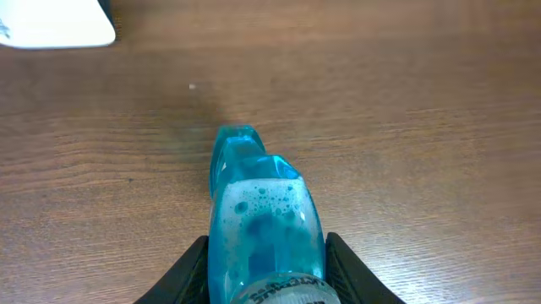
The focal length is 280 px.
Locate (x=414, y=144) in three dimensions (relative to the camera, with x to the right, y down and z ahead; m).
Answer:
(0.132, -0.007, 0.253)

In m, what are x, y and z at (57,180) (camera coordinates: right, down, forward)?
(-0.167, 0.022, 0.212)

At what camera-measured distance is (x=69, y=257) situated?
208 mm

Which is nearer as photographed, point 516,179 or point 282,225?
point 282,225

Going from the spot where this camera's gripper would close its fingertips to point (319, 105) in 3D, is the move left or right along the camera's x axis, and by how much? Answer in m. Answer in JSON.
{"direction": "right", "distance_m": 0.044}

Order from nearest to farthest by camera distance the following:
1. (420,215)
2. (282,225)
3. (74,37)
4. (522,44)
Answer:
(282,225)
(74,37)
(420,215)
(522,44)

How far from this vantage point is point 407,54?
260 millimetres

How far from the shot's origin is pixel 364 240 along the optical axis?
239mm

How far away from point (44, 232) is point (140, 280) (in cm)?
8.2

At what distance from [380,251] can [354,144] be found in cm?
9.6

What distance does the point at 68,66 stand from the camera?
0.22m

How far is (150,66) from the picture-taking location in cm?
22.9

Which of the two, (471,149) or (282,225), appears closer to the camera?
(282,225)

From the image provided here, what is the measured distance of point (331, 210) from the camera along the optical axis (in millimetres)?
237

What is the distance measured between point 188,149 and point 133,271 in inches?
4.12

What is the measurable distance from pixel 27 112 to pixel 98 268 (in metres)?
0.13

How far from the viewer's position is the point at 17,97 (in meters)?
0.21

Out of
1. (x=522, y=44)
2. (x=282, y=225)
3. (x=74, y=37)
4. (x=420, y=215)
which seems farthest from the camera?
(x=522, y=44)

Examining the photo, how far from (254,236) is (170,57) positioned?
0.666ft

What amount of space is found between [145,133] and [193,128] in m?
0.04

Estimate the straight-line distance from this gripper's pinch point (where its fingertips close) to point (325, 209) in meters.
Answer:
0.15

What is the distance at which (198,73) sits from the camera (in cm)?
23.4

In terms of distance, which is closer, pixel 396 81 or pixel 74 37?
pixel 74 37

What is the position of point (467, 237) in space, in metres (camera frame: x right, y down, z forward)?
(0.181, 0.079, 0.251)

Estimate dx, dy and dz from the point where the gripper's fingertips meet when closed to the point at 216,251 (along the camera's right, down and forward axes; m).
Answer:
(-0.015, -0.005, -0.015)

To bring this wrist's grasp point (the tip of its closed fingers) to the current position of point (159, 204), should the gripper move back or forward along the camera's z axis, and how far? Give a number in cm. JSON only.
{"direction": "forward", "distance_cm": 12.5}

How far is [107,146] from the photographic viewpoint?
0.720ft
